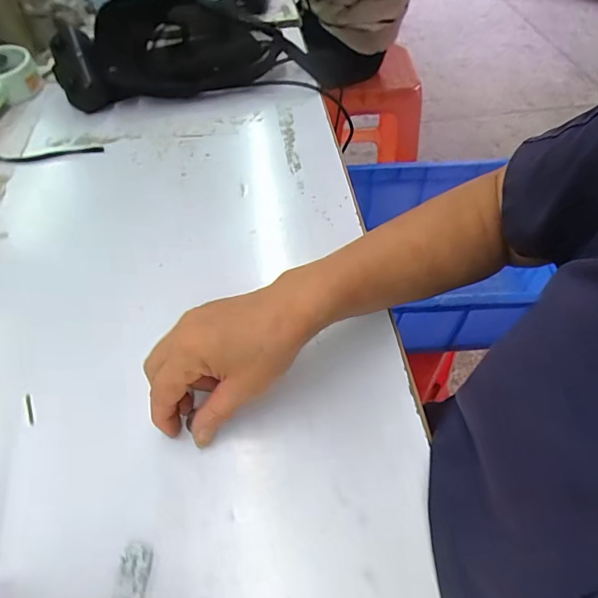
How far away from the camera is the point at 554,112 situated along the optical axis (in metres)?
2.092

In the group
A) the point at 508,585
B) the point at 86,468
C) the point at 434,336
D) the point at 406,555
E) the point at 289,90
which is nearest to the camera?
the point at 508,585

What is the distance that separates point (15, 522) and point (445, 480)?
0.275 meters

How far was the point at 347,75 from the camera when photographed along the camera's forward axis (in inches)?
40.66

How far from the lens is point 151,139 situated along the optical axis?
535 mm

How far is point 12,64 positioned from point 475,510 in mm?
706

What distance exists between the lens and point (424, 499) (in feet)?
0.970

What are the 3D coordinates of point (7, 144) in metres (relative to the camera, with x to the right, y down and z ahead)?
(-0.345, -0.183, 0.541)

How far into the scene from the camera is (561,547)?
185 millimetres

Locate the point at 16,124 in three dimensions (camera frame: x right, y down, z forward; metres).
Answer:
(-0.353, -0.219, 0.571)

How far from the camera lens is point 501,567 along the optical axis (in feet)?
0.683

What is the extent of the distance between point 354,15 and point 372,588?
1152mm

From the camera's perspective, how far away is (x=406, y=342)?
671mm

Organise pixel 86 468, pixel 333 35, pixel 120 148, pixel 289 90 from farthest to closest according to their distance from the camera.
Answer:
pixel 333 35, pixel 289 90, pixel 120 148, pixel 86 468

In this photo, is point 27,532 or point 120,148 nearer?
point 27,532

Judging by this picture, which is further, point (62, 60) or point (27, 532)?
point (62, 60)

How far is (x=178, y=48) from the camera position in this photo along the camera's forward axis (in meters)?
0.657

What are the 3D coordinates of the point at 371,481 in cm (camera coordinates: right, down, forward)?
(4.9, 12.3, 30.6)

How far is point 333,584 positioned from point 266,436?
3.97 inches

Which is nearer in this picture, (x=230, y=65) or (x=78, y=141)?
(x=78, y=141)

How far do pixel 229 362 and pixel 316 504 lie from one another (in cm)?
10.9

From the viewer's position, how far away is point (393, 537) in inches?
11.22

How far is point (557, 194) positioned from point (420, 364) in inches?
18.44
